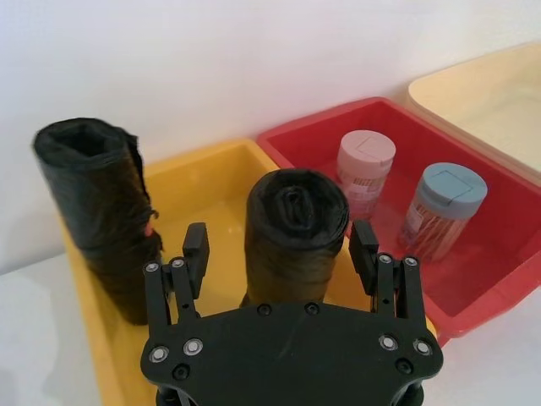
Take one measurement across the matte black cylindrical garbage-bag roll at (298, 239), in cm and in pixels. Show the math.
Real size ≈ 4.0 cm
Edges: (245, 236), (342, 242)
Apparent size = √((342 - 245)² + (242 - 236)²) = 97 px
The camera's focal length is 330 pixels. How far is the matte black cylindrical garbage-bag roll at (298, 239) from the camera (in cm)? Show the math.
Distance = focal length · real size / apparent size = 330 · 4.0 / 97 = 13.6 cm
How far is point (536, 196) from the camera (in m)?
0.29
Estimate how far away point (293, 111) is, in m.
0.35
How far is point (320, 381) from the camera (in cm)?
9.9
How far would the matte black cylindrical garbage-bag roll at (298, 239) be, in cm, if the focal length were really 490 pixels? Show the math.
Distance = focal length · real size / apparent size = 490 · 4.0 / 97 = 20.2 cm
